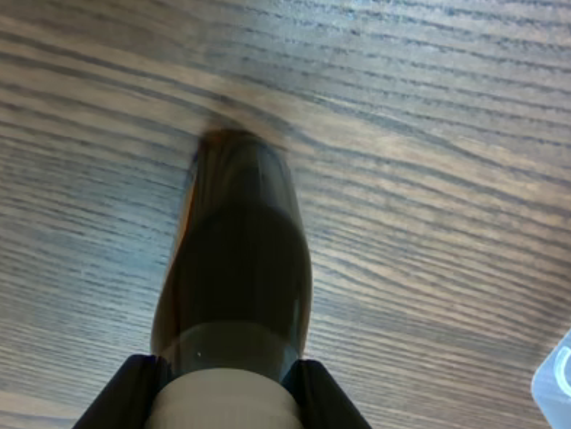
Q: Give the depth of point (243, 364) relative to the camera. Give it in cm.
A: 7.7 centimetres.
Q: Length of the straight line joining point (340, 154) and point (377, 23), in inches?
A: 1.6 inches.
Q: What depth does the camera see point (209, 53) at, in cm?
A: 13.9 centimetres.
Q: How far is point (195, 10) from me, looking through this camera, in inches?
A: 5.3 inches.
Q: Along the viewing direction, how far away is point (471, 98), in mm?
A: 154 millimetres.
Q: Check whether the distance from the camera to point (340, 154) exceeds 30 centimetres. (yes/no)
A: No.
